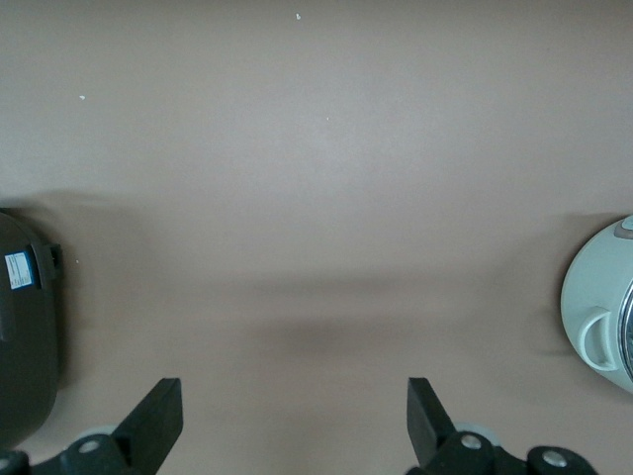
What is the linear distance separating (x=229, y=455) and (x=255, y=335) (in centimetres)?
20.7

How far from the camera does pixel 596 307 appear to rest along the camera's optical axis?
1.529ft

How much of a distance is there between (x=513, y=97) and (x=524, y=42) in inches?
2.90

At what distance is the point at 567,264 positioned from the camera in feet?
1.803

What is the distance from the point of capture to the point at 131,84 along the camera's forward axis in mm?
550

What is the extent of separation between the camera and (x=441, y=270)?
1.837 ft

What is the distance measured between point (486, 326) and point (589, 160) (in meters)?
0.274

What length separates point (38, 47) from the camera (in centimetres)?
55.1

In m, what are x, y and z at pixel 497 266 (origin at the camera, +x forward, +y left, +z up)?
(0.555, -0.258, -0.036)

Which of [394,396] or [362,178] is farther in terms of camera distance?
[394,396]

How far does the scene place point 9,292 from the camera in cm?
45.9

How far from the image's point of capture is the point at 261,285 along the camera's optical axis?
576 millimetres

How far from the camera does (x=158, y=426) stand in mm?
130

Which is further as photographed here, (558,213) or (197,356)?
(197,356)

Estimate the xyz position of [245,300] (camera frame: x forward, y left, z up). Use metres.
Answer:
(0.580, 0.112, -0.088)

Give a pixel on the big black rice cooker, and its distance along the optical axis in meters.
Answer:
[25,346], 0.493 meters

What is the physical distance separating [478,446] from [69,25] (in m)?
0.700
